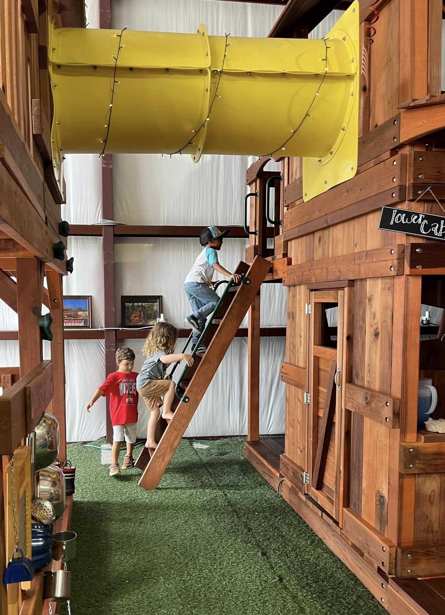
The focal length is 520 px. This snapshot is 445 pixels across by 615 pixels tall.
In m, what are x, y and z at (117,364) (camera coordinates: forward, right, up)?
(6.79, -1.38, -0.75)

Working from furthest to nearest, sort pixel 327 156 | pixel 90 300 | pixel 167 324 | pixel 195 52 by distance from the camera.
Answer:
pixel 90 300 > pixel 167 324 > pixel 327 156 > pixel 195 52

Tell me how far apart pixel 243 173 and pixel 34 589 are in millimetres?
6091

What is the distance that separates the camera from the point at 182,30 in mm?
7270

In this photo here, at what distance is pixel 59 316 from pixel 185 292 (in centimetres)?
289

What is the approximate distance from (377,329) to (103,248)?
4.66 meters

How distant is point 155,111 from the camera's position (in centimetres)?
323

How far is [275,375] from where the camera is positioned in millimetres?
7684

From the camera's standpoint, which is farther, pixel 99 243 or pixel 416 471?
pixel 99 243

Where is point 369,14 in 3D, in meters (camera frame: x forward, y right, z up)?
(3.38, 0.97, 1.92)

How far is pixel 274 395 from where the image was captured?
768 cm

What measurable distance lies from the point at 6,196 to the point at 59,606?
2816mm

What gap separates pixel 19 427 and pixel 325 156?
3023 millimetres

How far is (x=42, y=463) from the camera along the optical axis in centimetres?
278

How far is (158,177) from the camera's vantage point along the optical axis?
7.31 meters

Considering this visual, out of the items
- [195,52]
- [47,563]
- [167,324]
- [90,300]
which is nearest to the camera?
[47,563]

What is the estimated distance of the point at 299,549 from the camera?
398 centimetres

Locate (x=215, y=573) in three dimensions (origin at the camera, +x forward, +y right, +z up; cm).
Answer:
(362, -5, -186)

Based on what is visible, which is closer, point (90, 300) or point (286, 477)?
point (286, 477)

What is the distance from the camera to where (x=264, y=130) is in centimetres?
350

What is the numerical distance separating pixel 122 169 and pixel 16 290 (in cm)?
472

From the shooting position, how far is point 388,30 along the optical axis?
10.6 feet

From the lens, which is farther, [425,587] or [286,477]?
[286,477]
